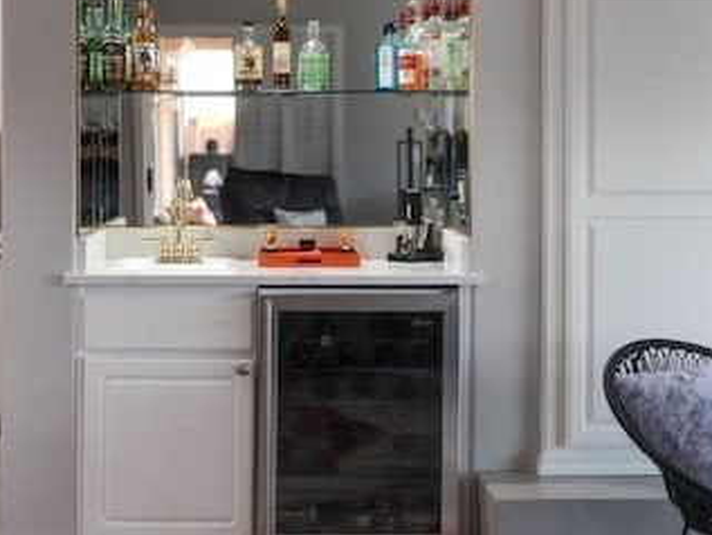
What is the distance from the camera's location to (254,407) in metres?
4.13

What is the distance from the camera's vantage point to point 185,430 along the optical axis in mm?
4133

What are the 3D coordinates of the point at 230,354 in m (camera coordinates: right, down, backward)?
(-0.36, 0.25, -4.13)

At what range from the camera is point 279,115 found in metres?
4.63

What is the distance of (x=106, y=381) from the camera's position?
13.5 ft

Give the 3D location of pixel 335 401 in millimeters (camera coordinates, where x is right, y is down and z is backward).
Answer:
(-59, 380, -4125)

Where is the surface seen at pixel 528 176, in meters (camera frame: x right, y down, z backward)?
(0.50, -0.26, -4.22)

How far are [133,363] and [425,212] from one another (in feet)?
3.61

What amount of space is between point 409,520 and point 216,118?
142 centimetres

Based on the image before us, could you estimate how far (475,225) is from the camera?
13.9 ft

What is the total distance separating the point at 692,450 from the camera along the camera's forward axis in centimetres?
345

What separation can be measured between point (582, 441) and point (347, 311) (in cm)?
77

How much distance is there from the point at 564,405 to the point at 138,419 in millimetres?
1223

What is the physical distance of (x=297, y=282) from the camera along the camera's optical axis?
4.11m

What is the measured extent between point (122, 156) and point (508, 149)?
1252 millimetres

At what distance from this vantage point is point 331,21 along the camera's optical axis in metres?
4.59

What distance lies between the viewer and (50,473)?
4.19 m

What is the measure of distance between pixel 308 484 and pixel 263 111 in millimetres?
1232
